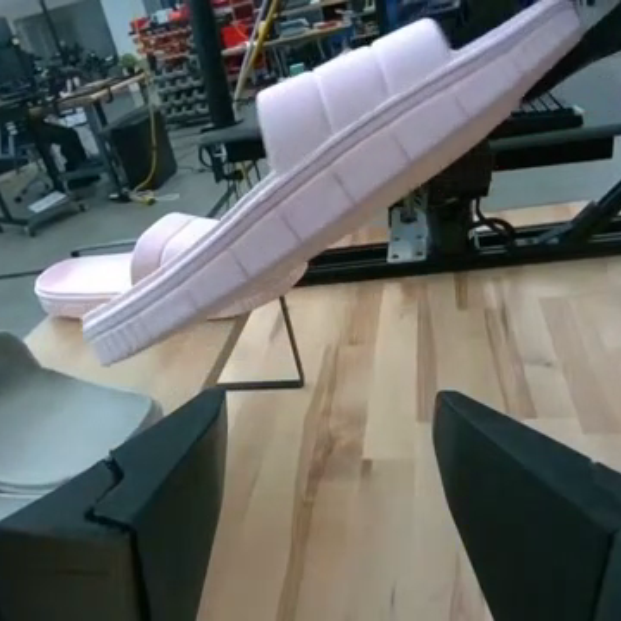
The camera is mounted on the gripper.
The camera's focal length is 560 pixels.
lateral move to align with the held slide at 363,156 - right: 2 cm
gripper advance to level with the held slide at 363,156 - 11 cm
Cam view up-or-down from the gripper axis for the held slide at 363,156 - up
